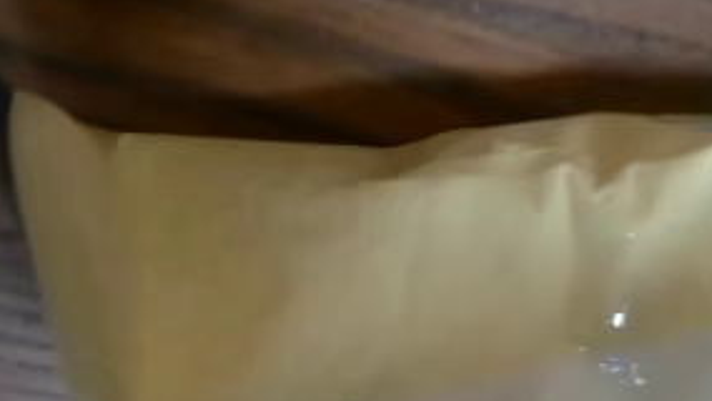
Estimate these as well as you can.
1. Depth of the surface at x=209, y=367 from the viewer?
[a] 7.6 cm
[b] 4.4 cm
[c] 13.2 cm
[a] 7.6 cm
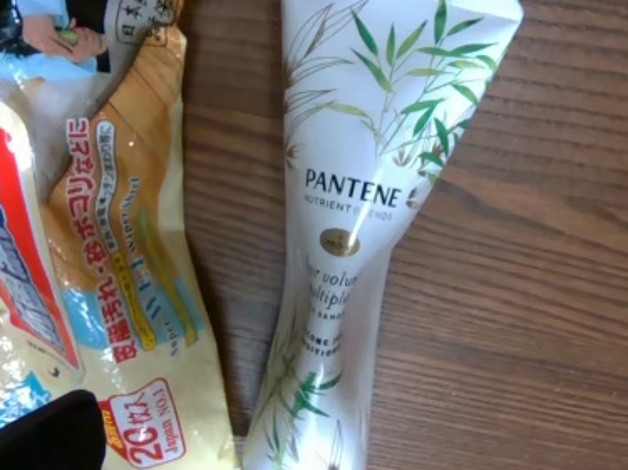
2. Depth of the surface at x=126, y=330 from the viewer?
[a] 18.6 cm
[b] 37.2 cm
[a] 18.6 cm
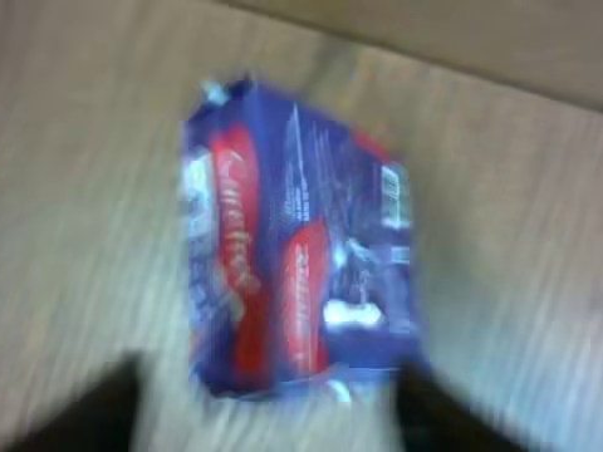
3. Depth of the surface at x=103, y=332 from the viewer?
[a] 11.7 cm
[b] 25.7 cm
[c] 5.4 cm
[b] 25.7 cm
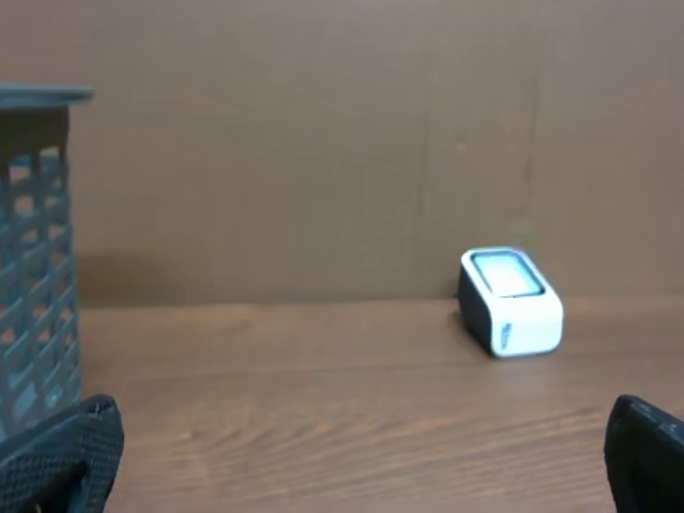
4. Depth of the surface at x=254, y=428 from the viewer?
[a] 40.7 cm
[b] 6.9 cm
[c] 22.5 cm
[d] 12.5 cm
[a] 40.7 cm
